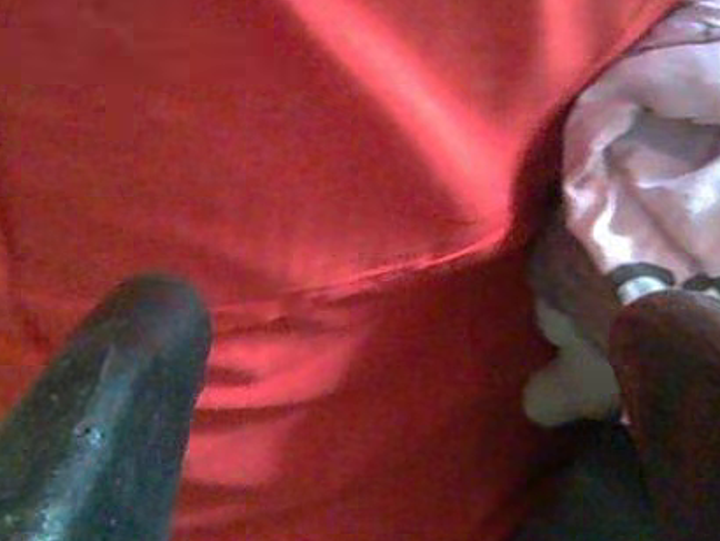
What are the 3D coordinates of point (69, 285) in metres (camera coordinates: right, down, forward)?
(-0.101, 0.005, 0.244)

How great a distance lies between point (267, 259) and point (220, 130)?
0.07m

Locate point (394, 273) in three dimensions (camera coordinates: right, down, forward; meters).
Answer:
(0.016, 0.001, 0.334)

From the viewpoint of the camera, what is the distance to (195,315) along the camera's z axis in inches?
3.74

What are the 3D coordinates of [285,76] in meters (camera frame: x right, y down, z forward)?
(-0.020, -0.052, 0.190)

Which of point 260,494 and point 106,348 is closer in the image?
point 106,348

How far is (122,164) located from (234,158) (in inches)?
1.27

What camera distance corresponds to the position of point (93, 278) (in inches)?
9.51

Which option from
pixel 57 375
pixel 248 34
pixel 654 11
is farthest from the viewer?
pixel 654 11

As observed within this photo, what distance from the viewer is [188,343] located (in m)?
0.09

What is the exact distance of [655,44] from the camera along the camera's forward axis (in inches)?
15.09

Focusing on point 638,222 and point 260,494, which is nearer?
point 638,222

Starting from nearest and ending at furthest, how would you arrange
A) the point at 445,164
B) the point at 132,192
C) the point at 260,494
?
the point at 132,192
the point at 445,164
the point at 260,494

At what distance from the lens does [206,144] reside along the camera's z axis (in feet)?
0.67

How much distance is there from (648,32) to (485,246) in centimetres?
15.1

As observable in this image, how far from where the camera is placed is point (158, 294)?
0.09 meters

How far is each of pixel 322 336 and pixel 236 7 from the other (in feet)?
0.73

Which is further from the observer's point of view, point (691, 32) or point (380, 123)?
point (691, 32)

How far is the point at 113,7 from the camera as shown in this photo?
0.16m

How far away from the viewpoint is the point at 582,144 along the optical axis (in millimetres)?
390

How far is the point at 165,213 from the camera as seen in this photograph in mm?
224

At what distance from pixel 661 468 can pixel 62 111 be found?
162 millimetres

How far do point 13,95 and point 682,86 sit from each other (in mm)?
327
